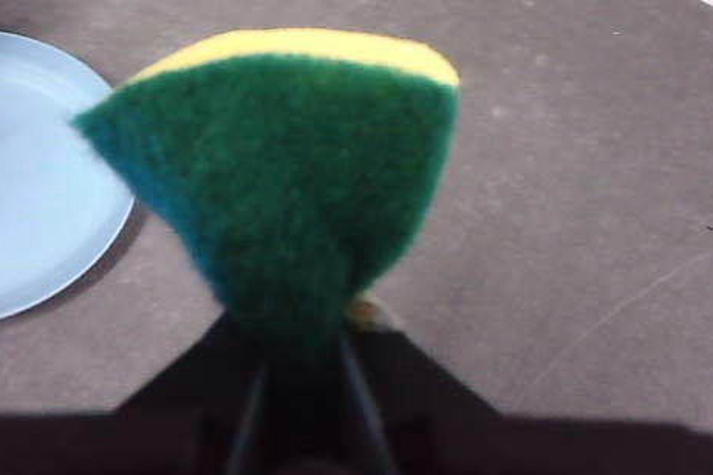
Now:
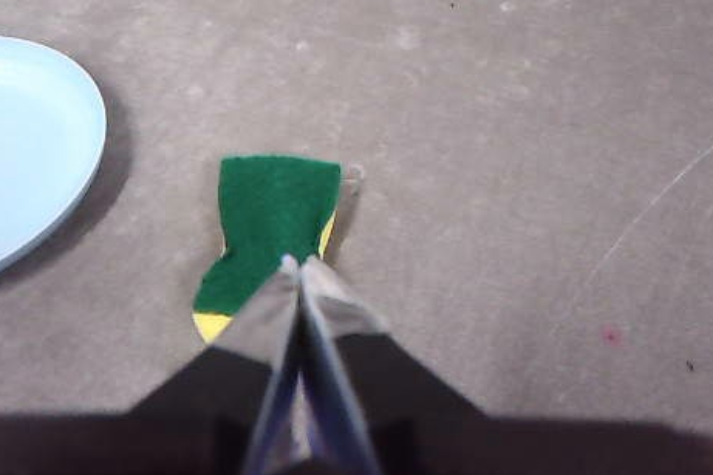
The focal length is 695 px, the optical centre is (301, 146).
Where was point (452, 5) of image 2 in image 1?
hidden
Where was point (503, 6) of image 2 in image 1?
[495, 111]
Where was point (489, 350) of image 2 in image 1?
hidden
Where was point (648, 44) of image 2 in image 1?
[610, 179]
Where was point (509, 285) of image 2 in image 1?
hidden
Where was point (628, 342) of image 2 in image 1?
hidden
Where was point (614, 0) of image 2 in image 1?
[591, 127]
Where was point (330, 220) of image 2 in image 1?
hidden
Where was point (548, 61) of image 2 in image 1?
[523, 178]
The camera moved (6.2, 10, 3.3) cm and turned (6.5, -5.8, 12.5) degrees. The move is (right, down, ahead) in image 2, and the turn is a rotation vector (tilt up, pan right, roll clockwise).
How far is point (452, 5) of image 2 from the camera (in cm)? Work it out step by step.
Match in image 1: hidden, so can't triangulate
Depth ≈ 53.1 cm
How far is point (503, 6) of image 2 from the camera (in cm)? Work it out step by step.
Match in image 1: (495, 111)
Lens distortion: small
Corrected for the turn = (495, 111) rotated by (-6.5, 5.8, -12.5) degrees = (568, 139)
Shift in y = 139 - 6 = 133 px
Pixels from centre = 139 - 146 = -7 px
Depth = (focal length × move down - pixels from centre × move ahead) / shift = (695 × 10 - (-7) × 3.3) / 133 = (6950 - (-23.1)) / 133 = 6973.1 / 133 = 52.4 cm
